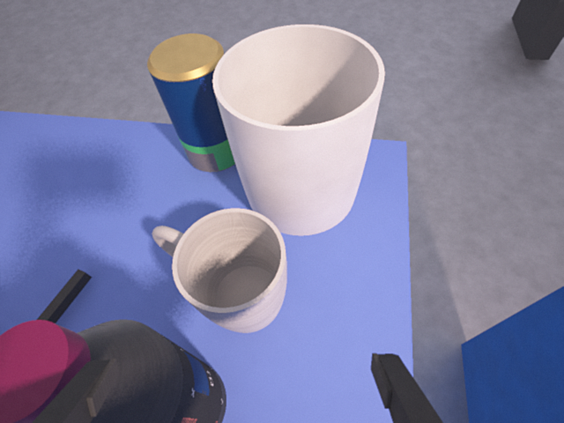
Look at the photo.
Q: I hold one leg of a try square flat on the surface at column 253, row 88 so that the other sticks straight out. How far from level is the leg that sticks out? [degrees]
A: 1
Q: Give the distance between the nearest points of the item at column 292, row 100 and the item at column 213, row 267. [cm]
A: 2.8
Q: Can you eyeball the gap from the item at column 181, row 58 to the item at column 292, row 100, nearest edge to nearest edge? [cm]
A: 1.9
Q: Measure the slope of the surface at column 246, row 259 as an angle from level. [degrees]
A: 80
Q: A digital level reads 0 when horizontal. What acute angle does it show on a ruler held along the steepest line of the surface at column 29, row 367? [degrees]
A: 0
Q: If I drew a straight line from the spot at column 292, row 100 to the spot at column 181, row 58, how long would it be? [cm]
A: 10.5
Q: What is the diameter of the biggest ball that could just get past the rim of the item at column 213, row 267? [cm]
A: 6.9
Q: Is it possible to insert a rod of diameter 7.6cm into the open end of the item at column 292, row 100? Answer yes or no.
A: Yes
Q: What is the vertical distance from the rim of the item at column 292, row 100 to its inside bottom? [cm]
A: 13.2
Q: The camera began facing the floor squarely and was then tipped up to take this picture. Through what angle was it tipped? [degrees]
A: 33
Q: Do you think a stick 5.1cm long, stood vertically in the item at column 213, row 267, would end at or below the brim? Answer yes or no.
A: Yes
